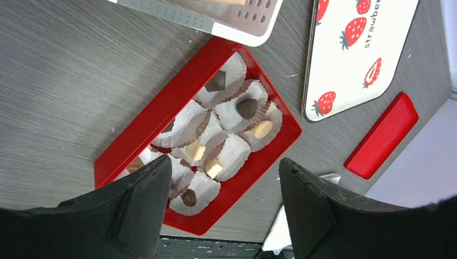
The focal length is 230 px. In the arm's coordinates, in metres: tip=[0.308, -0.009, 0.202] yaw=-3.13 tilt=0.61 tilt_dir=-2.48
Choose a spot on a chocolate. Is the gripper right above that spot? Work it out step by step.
Chocolate: pixel (246, 106)
Where the gripper would land: (154, 81)
Gap right in the picture: about 0.125 m
Gap up in the picture: about -0.052 m
Picture right, in the arm's axes = (cos(yaw), sin(yaw)) = (cos(-3.13), sin(-3.13)) = (-1.000, -0.012)
Picture up, in the arm's axes = (-sin(yaw), cos(yaw)) = (0.012, -1.000)
Move = gap right * picture right + gap up * picture up = 0.125 * (-1.000, -0.012) + (-0.052) * (0.012, -1.000) = (-0.126, 0.050) m
Target = tip + move = (0.308, -0.009) + (-0.126, 0.050) = (0.182, 0.041) m
Distance to move = sqrt((-0.126)^2 + 0.050^2) = 0.136 m
Lined up (within 0.02 m)? 0.136 >= 0.02, so no
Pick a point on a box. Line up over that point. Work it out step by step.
Box: pixel (197, 72)
Where the gripper would land: (154, 81)
Gap right in the picture: about 0.043 m
Gap up in the picture: about 0.015 m
Picture right, in the arm's axes = (cos(yaw), sin(yaw)) = (cos(-3.13), sin(-3.13)) = (-1.000, -0.012)
Picture up, in the arm's axes = (-sin(yaw), cos(yaw)) = (0.012, -1.000)
Move = gap right * picture right + gap up * picture up = 0.043 * (-1.000, -0.012) + 0.015 * (0.012, -1.000) = (-0.043, -0.016) m
Target = tip + move = (0.308, -0.009) + (-0.043, -0.016) = (0.265, -0.025) m
Distance to move = sqrt((-0.043)^2 + (-0.016)^2) = 0.046 m
Lined up to begin with (within 0.02 m)? 0.046 >= 0.02, so no
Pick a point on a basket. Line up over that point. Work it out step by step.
Basket: pixel (253, 21)
Where the gripper would land: (154, 81)
Gap right in the picture: about 0.102 m
Gap up in the picture: about 0.068 m
Picture right, in the arm's axes = (cos(yaw), sin(yaw)) = (cos(-3.13), sin(-3.13)) = (-1.000, -0.012)
Picture up, in the arm's axes = (-sin(yaw), cos(yaw)) = (0.012, -1.000)
Move = gap right * picture right + gap up * picture up = 0.102 * (-1.000, -0.012) + 0.068 * (0.012, -1.000) = (-0.101, -0.069) m
Target = tip + move = (0.308, -0.009) + (-0.101, -0.069) = (0.207, -0.078) m
Distance to move = sqrt((-0.101)^2 + (-0.069)^2) = 0.122 m
Lined up to begin with (within 0.02 m)? 0.122 >= 0.02, so no
